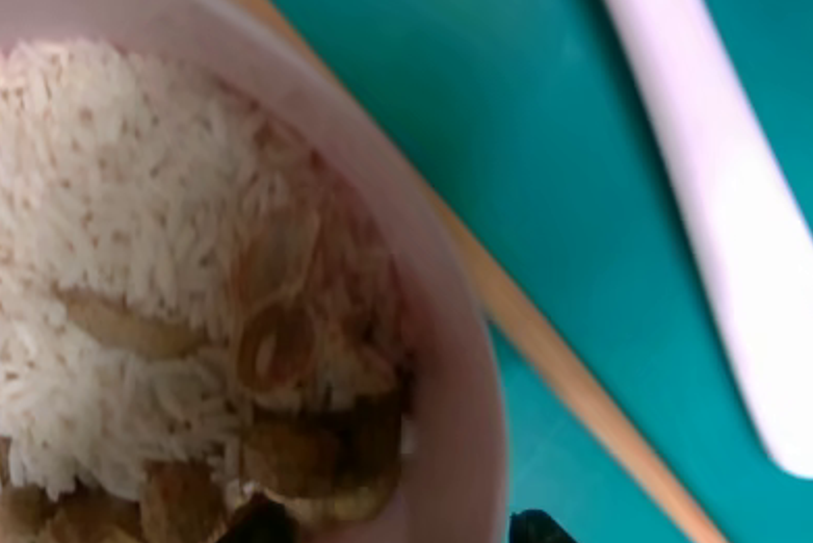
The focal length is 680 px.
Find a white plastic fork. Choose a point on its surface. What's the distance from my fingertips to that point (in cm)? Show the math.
Where the fingertips would meet: at (396, 537), depth ≈ 9.5 cm
White plastic fork: at (797, 354), depth ≈ 11.9 cm
Ahead = object depth − fingertip depth = 11.9 − 9.5 = 2.4 cm
Right of the fingertips ≈ 7.1 cm
Down from the fingertips ≈ -2.4 cm
Total distance = √(ahead² + right² + down²) = √(2.4² + 7.1² + (-2.4)²) = 7.9 cm
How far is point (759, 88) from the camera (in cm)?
11.1
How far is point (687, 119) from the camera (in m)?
0.108
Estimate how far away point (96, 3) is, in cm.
8.1
